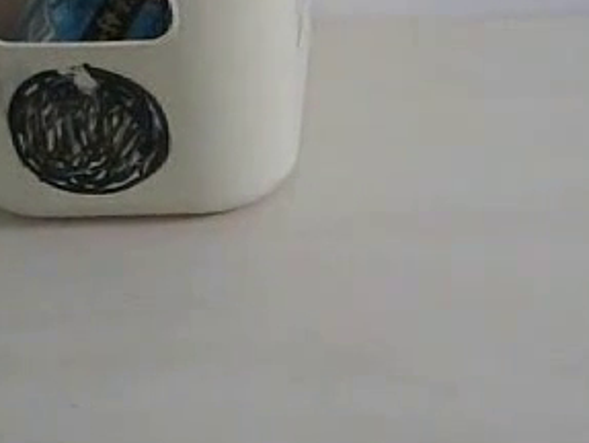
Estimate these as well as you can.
The photo places point (436, 222) at a depth of 46 cm.
In camera coordinates, point (232, 204) has a depth of 48 cm.
In camera coordinates, point (171, 331) has a depth of 41 cm.
Comparing point (208, 87) with point (327, 42), the nearer to the camera is point (208, 87).
In the real scene, point (259, 224) and point (208, 87) are separated by 7 cm, point to point.
In this image, the depth of point (296, 236) is roughly 46 cm.
The estimated depth of point (259, 224) from the camera is 47 cm.
